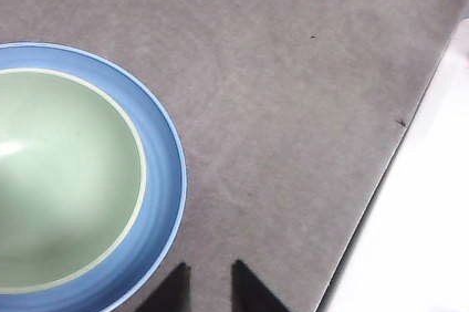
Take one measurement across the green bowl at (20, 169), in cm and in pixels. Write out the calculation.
Real span ≈ 14.2 cm
Edge pixels: (18, 69), (18, 292)
Apparent span = 292 − 69 = 223 px
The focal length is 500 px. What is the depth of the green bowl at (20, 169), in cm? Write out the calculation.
Depth = focal length × real span / apparent span = 500 × 14.2 / 223 = 31.8 cm
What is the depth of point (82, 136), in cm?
35.4
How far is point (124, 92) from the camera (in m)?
0.370
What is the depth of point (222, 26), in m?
0.426
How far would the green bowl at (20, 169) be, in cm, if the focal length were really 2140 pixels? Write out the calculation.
Depth = focal length × real span / apparent span = 2140 × 14.2 / 223 = 136.3 cm
